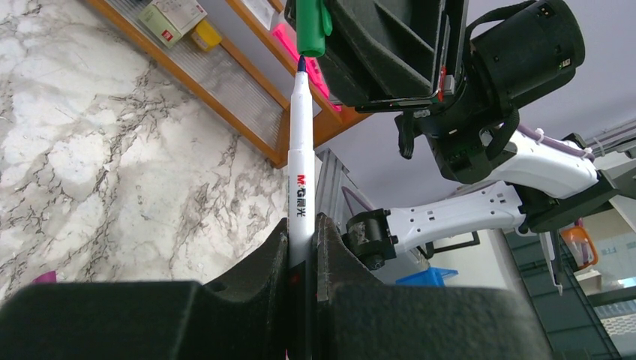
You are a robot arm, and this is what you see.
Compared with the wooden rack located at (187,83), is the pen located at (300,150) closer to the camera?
yes
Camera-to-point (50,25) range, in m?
0.360 m from the camera.
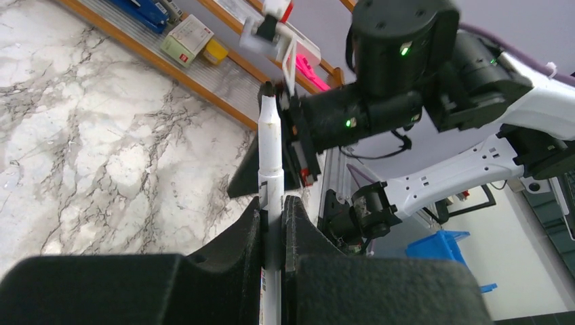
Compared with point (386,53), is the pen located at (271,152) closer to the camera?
yes
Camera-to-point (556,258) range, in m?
1.938 m from the camera.
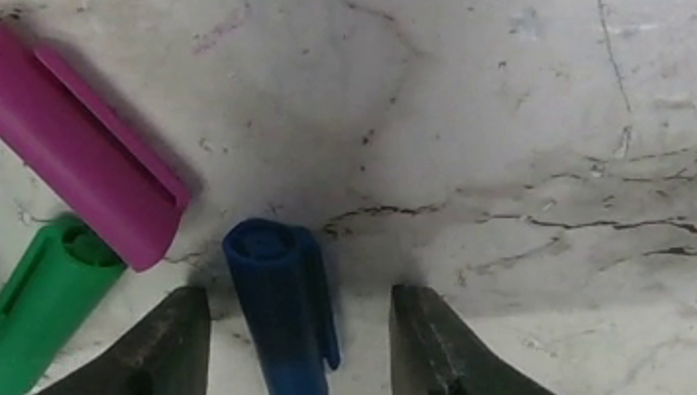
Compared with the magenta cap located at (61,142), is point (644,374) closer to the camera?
no
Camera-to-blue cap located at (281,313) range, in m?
0.137 m from the camera.
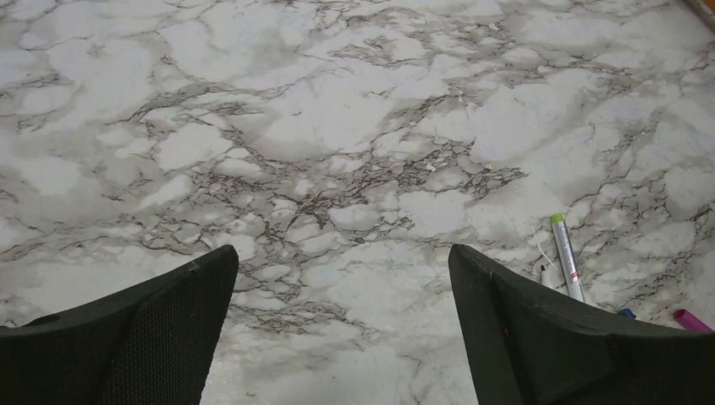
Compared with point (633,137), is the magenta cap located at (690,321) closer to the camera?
yes
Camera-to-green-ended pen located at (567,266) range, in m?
0.294 m from the camera.
